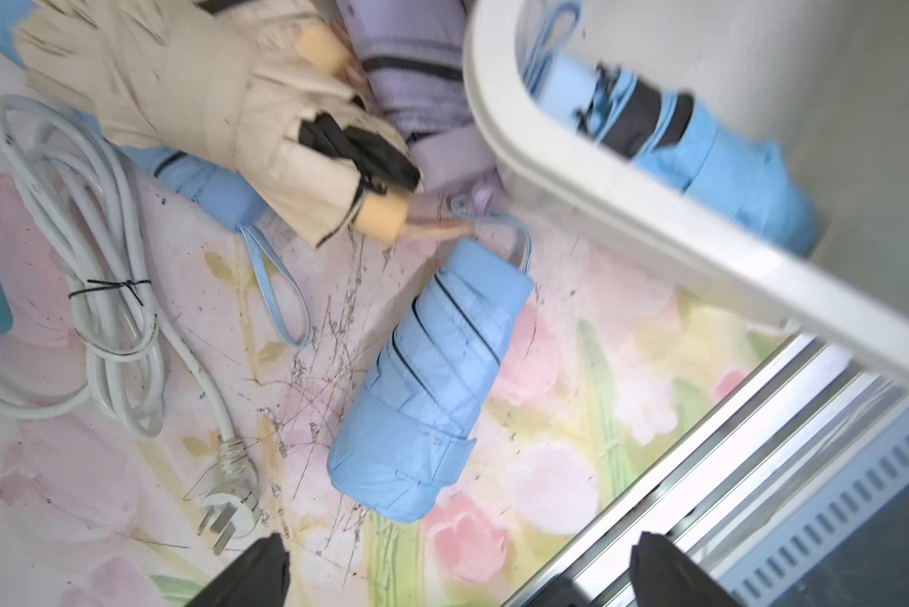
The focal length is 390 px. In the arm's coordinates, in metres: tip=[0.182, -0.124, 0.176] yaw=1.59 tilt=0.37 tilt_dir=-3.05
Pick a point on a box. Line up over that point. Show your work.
Box: at (603, 198)
Spot straight below the gripper: (466, 405)
Error right in the image ~ 0.040 m
Error up in the image ~ 0.086 m
Image right, in the arm's axes = (cos(yaw), sin(yaw)) = (cos(1.59), sin(1.59)) = (-0.019, 1.000)
Image up, in the arm's axes = (-sin(yaw), cos(yaw)) = (-1.000, -0.019)
Move = error right * image right + error up * image up = 0.040 * (-0.019, 1.000) + 0.086 * (-1.000, -0.019) = (-0.087, 0.038) m
Goal = tip + move = (0.182, -0.124) + (-0.087, 0.038) = (0.095, -0.086) m
Distance to move = sqrt((-0.087)**2 + 0.038**2) = 0.095 m
Lined up to begin with (within 0.02 m)? 0.095 >= 0.02, so no
